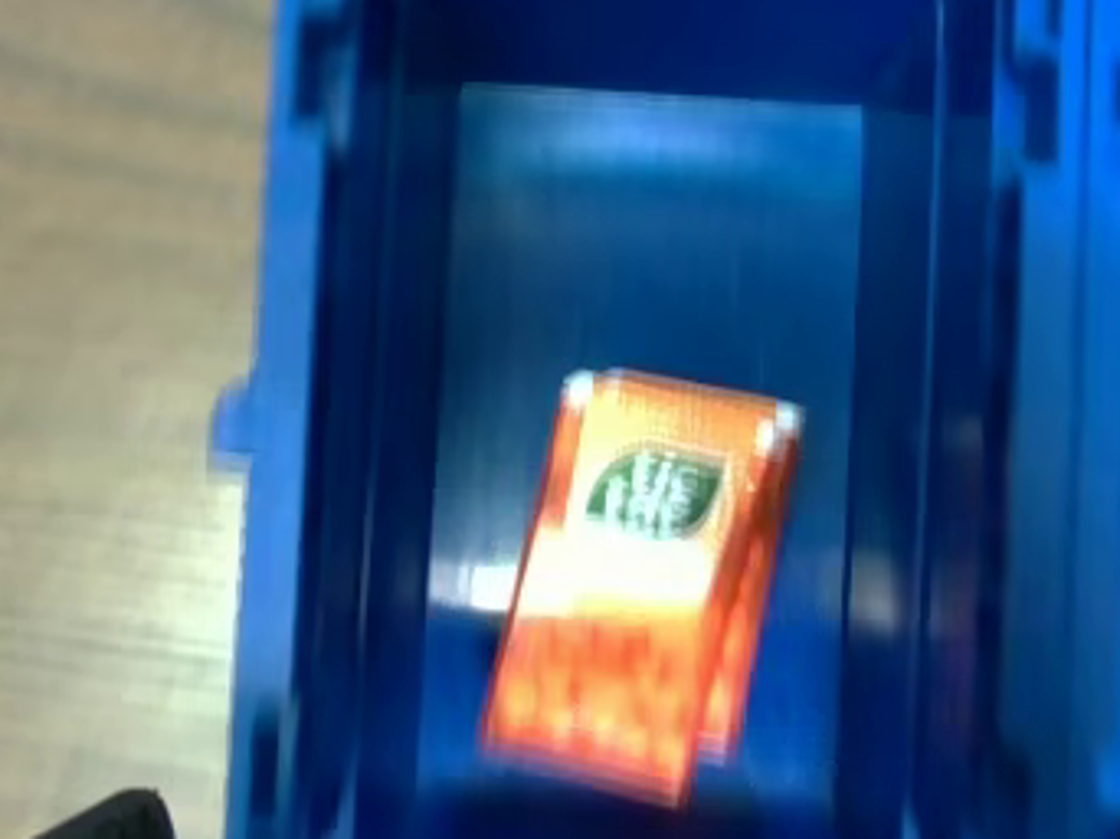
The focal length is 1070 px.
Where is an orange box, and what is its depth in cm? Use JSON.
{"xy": [650, 558], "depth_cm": 16.0}
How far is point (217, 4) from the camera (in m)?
0.210
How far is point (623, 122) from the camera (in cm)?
20.5
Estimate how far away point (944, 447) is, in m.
0.150
